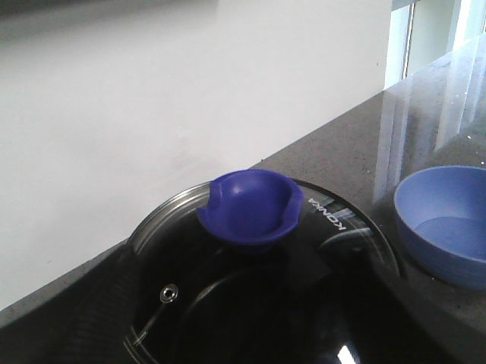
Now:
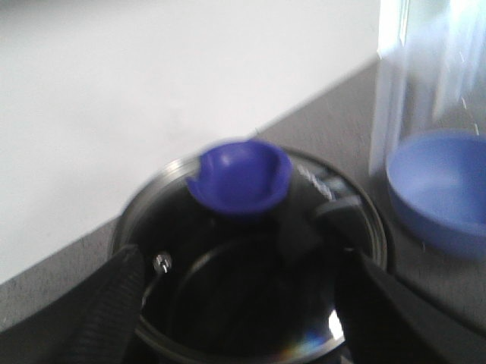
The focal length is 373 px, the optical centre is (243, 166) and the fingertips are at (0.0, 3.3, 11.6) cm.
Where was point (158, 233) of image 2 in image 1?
[165, 264]
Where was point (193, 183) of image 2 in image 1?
[205, 214]
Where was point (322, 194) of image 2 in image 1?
[332, 225]
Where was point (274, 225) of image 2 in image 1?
[283, 255]
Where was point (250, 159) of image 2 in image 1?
[261, 189]
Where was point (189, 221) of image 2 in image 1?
[195, 252]
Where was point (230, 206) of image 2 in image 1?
[241, 236]
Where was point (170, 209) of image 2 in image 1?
[177, 238]
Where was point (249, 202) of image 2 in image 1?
[260, 232]
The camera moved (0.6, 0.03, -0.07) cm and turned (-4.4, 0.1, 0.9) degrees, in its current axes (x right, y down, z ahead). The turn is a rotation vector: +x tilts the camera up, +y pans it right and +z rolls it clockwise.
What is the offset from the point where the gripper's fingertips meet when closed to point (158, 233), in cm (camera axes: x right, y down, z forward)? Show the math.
In image 1: (165, 264)
Lens distortion: small
Without the rotation = (165, 264) rotated by (4.4, -0.1, -0.9) degrees = (167, 235)
Parallax in x = 167 - 158 = 9 px, too small to triangulate
Depth by eye ~ 26.1 cm
Right of the camera = (x - centre x) * depth / focal length = (158 - 243) * 26.1 / 373 = -5.9 cm
Down from the camera = (y - centre y) * depth / focal length = (233 - 166) * 26.1 / 373 = 4.7 cm
From the fingertips = (right, down, depth) - fingertips = (-5.9, 4.7, 26.1) - (0.0, 3.3, 11.6) = (-5.9, 1.4, 14.5) cm
Would the fingertips close on that exact spot? no
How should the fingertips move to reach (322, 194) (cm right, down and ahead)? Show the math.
In image 1: (332, 225)
Lens distortion: small
Without the rotation = (332, 225) rotated by (4.4, -0.1, -0.9) degrees = (331, 195)
Parallax in x = 331 - 322 = 9 px, too small to triangulate
Depth by eye ~ 24.1 cm
Right of the camera = (x - centre x) * depth / focal length = (322 - 243) * 24.1 / 373 = 5.1 cm
Down from the camera = (y - centre y) * depth / focal length = (194 - 166) * 24.1 / 373 = 1.8 cm
From the fingertips = (right, down, depth) - fingertips = (5.1, 1.8, 24.1) - (0.0, 3.3, 11.6) = (5.1, -1.5, 12.5) cm
Would the fingertips close on that exact spot? no
